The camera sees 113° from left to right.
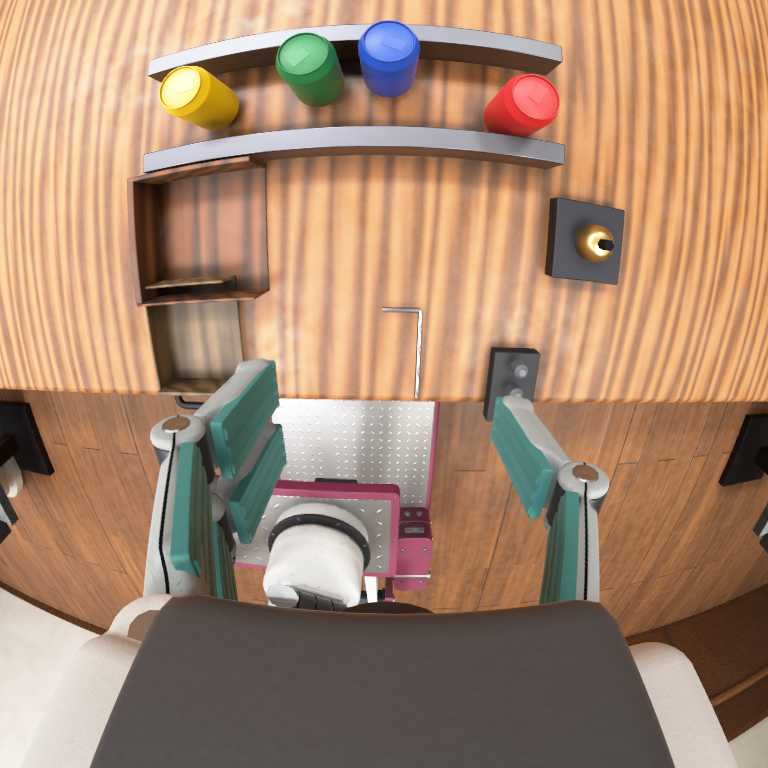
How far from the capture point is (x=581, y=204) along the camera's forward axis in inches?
17.09

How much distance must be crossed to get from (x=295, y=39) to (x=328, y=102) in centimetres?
11.2

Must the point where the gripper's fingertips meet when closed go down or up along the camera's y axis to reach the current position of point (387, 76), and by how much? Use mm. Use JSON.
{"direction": "up", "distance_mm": 351}

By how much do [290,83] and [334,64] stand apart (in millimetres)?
52

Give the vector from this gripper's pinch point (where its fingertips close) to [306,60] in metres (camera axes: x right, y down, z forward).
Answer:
(-0.081, -0.352, 0.167)

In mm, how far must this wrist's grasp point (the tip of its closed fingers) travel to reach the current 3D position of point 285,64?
402

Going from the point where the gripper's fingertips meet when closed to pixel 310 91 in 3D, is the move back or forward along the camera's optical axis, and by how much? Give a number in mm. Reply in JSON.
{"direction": "forward", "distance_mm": 214}

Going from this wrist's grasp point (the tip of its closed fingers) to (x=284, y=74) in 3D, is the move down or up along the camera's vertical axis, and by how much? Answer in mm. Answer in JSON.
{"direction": "up", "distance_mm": 344}

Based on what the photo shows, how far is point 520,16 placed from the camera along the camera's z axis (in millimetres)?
347

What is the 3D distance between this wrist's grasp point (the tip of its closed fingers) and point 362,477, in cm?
116.8

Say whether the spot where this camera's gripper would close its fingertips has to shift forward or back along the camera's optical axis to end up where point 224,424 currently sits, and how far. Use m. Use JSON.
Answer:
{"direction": "back", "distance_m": 0.038}

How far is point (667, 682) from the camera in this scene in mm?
27

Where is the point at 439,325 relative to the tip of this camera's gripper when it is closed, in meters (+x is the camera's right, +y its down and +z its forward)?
(0.077, -0.099, 0.403)

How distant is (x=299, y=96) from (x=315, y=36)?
90 millimetres

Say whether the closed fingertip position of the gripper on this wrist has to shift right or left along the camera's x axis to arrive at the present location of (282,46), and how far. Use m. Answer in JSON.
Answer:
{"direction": "left", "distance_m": 0.108}

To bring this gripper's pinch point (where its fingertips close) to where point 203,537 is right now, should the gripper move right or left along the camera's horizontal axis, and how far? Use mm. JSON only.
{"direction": "left", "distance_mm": 36}

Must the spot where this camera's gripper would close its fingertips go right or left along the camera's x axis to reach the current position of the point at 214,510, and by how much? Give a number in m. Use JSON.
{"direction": "left", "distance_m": 0.048}

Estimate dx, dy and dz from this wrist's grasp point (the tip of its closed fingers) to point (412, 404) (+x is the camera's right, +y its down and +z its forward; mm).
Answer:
(84, 44, 1020)

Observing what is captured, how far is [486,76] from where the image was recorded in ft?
1.288

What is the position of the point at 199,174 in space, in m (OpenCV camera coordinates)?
(-0.247, -0.280, 0.427)
